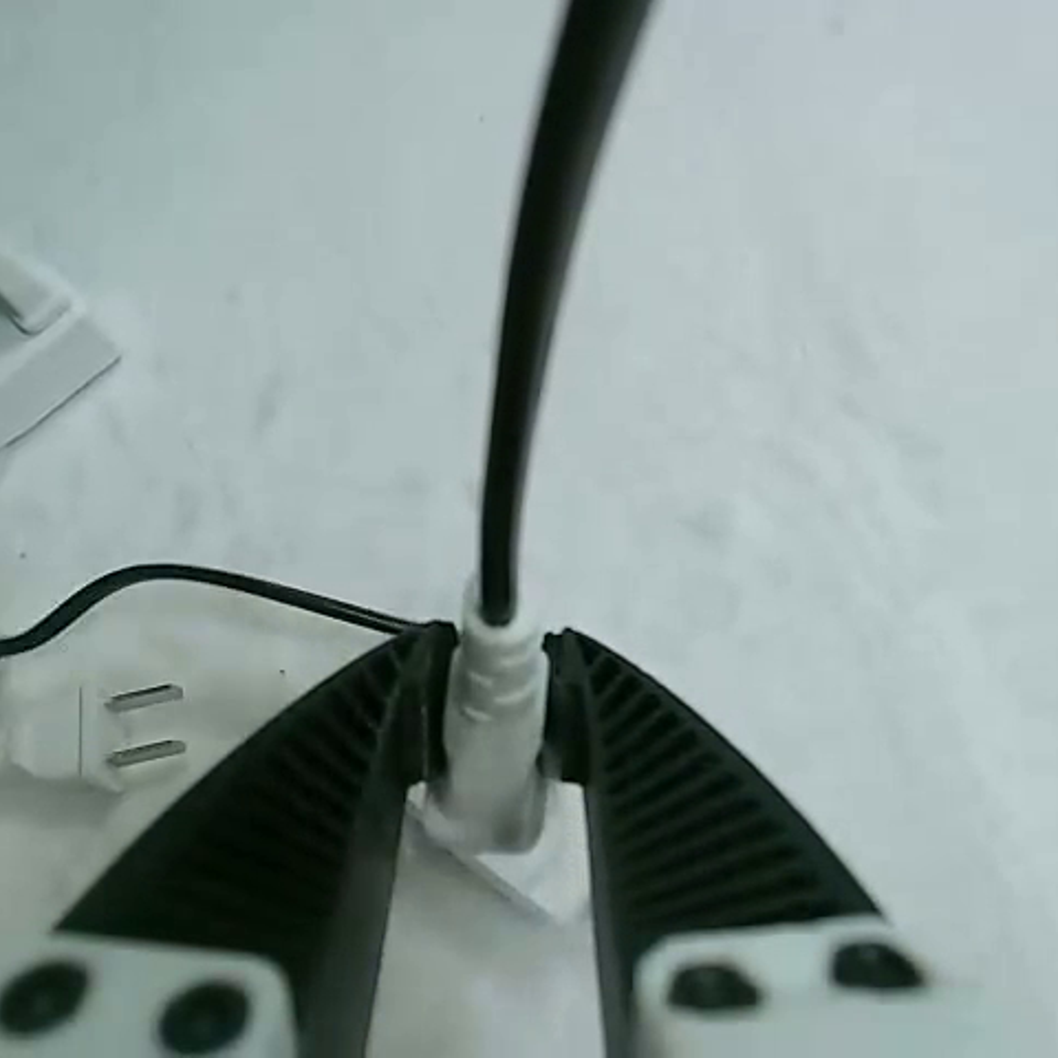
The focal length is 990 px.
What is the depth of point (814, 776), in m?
0.188
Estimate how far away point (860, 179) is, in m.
0.253
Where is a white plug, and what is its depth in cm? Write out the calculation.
Location: (488, 730)
Opposite edges: (446, 711), (543, 733)
Size in pixels = √((543 − 446)² + (733 − 711)²) = 99 px
Actual size ≈ 1.3 cm
Distance = focal length × actual size / size in pixels = 990 × 1.3 / 99 = 13.0 cm
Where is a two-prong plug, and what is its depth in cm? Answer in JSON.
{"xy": [89, 739], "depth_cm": 21.6}
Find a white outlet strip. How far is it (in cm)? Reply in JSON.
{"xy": [9, 371], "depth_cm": 24.9}
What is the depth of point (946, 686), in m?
0.191
